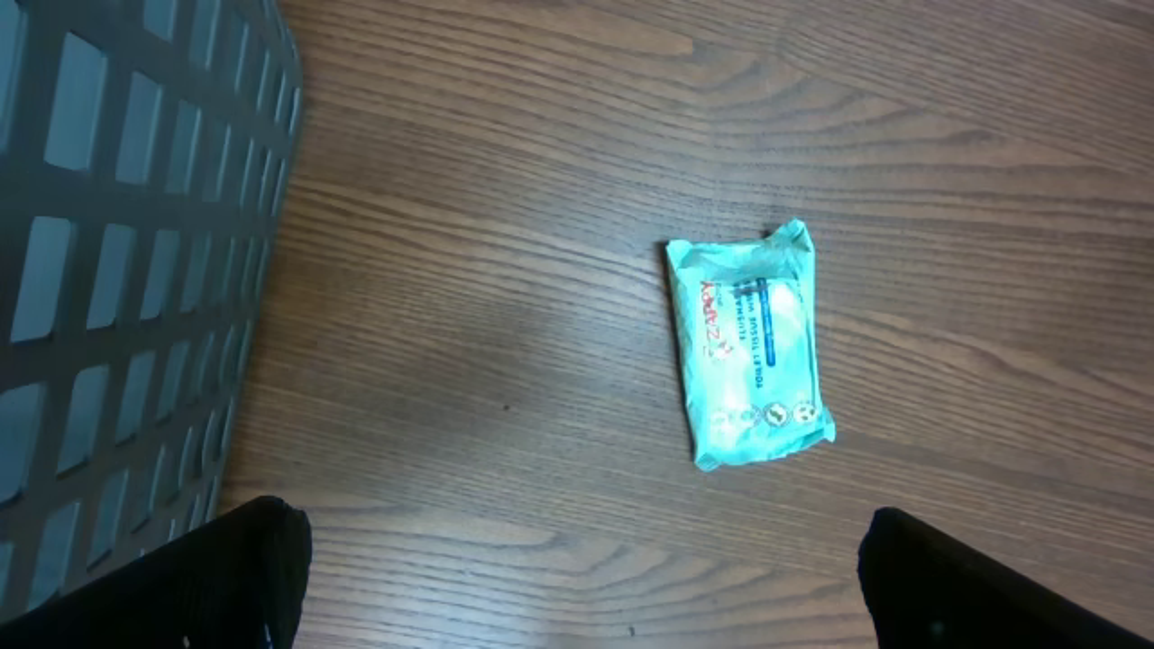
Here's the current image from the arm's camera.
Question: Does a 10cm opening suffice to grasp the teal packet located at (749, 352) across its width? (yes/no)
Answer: yes

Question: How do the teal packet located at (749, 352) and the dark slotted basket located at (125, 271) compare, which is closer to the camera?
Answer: the dark slotted basket

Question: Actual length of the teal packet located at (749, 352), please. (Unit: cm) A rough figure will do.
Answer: 12cm

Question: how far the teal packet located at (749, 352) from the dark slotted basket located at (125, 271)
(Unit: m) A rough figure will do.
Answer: 0.26m

